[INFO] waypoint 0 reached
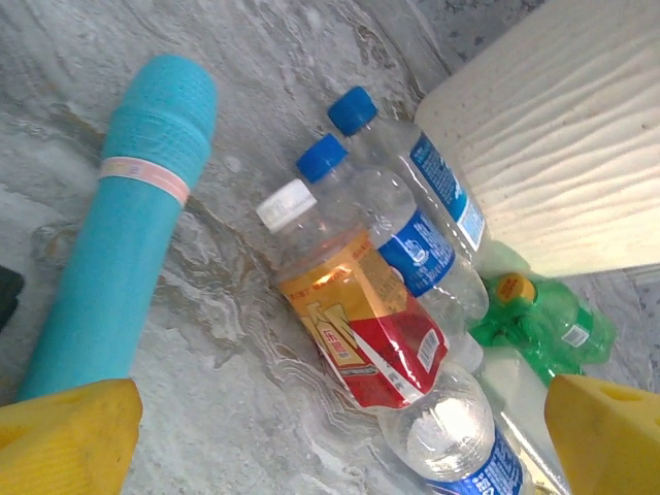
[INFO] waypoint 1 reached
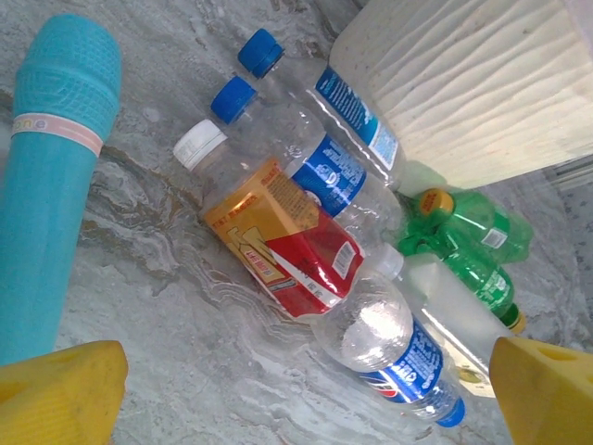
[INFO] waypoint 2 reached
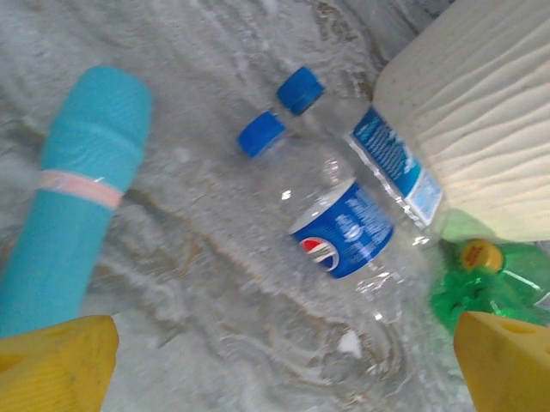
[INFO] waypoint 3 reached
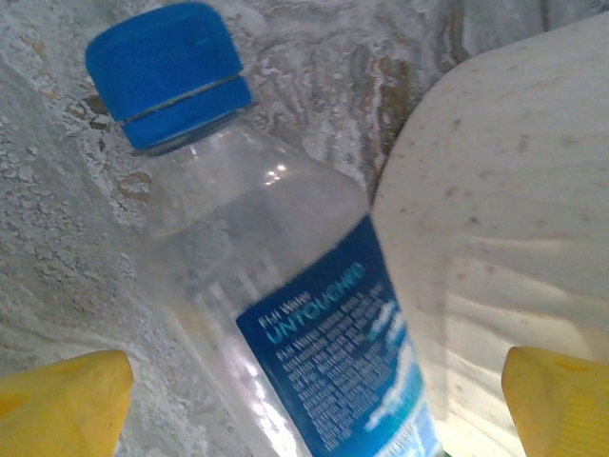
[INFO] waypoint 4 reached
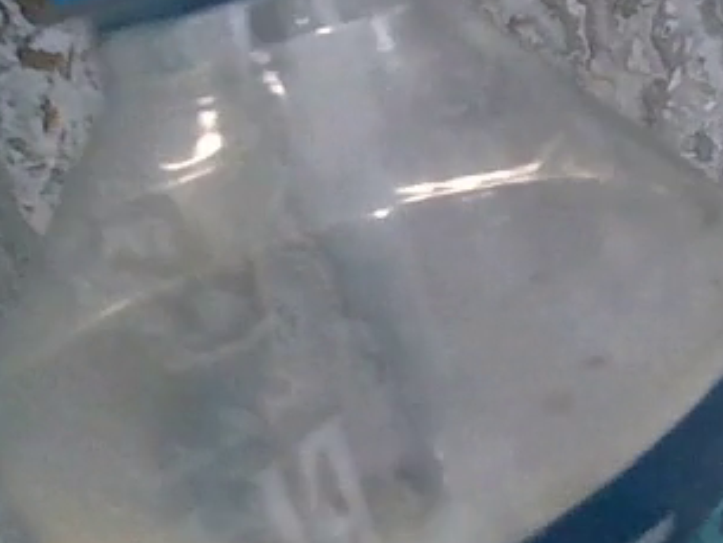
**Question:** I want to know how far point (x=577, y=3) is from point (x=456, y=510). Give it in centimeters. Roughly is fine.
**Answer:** About 8 centimetres

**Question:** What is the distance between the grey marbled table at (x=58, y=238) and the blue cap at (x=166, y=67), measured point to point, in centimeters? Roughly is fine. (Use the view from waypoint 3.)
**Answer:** About 6 centimetres

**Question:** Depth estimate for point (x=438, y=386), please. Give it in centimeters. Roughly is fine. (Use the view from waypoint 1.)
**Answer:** About 24 centimetres

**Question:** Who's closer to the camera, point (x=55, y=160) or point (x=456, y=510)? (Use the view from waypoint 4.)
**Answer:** Point (x=456, y=510)

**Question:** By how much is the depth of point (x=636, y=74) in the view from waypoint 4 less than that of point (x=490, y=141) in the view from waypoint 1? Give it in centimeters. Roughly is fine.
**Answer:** 16 centimetres

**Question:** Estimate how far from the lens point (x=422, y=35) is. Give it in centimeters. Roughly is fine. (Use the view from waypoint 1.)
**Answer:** About 27 centimetres

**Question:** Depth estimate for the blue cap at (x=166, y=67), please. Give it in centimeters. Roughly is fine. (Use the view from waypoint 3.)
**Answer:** About 7 centimetres

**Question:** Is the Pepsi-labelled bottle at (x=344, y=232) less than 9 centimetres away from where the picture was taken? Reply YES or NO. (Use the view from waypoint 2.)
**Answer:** NO

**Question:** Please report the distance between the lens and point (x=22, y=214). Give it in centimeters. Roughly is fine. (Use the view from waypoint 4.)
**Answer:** About 9 centimetres

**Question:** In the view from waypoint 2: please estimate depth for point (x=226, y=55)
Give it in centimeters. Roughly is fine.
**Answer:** About 26 centimetres

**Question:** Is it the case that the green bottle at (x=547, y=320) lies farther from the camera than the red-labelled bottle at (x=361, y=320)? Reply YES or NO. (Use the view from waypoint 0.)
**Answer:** YES

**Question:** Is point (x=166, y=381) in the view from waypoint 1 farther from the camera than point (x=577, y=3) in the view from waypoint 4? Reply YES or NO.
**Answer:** YES

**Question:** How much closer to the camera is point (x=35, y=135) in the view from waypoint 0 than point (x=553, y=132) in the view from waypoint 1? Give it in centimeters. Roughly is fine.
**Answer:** 8 centimetres

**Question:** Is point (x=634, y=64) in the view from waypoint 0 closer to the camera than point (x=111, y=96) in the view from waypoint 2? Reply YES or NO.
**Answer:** NO

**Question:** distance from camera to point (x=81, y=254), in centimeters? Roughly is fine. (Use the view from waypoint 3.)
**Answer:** About 10 centimetres

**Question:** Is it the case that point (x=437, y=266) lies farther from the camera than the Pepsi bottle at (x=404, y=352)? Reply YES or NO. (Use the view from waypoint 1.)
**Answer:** YES

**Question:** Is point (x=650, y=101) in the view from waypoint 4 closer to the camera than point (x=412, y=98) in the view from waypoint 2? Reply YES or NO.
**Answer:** YES

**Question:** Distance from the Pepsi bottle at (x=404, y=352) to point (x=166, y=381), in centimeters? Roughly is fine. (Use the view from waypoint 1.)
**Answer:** About 14 centimetres

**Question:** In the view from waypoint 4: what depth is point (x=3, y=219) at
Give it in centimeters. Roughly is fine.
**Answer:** About 9 centimetres

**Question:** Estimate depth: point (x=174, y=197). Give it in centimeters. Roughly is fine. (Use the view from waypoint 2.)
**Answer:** About 21 centimetres

